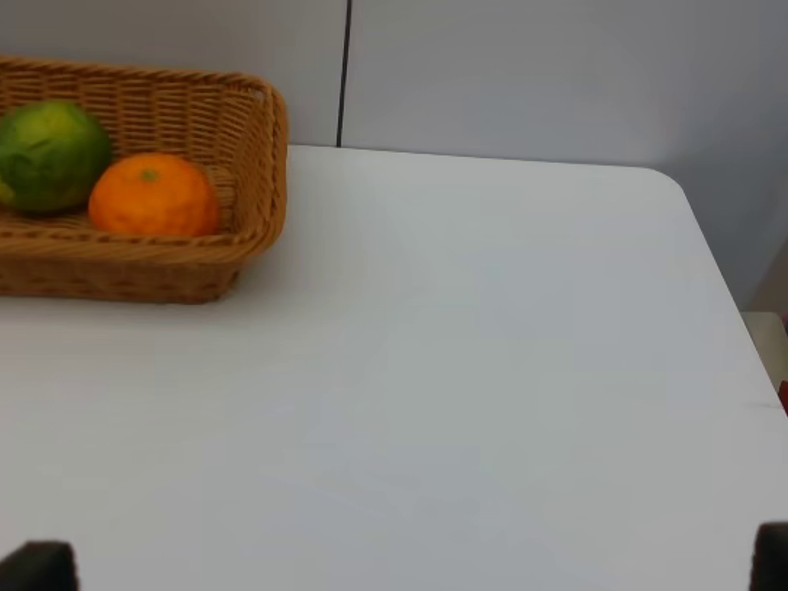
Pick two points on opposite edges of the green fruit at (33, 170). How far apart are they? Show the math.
True size ≈ 7.4 cm
Edges: (11, 206), (74, 105)
Size in the image = √((74 - 11)² + (206 - 105)²) = 119 px
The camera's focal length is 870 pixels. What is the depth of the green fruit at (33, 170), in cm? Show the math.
Depth = focal length · true size / size in the image = 870 · 7.4 / 119 = 54.1 cm
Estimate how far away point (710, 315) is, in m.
0.599
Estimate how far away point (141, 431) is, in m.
0.473
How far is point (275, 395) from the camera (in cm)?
50.2
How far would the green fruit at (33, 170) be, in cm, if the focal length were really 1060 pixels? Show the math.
Depth = focal length · true size / size in the image = 1060 · 7.4 / 119 = 65.9 cm
